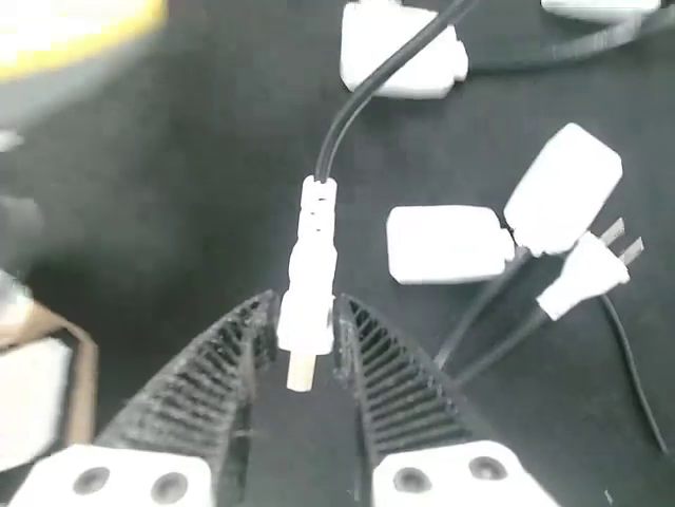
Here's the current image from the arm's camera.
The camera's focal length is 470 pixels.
**Question:** Need the farther of the held plug at (307, 301) and the free plug at (591, 269) from the camera.
(1) the held plug
(2) the free plug
**Answer:** (2) the free plug

**Question:** Need the farther of the spot at (466, 432) and the spot at (446, 304) from the camera.
(1) the spot at (446, 304)
(2) the spot at (466, 432)
**Answer:** (1) the spot at (446, 304)

**Question:** So how far is the free plug at (591, 269) from the held plug at (307, 301)?
(1) 0.25 m
(2) 0.15 m
**Answer:** (2) 0.15 m

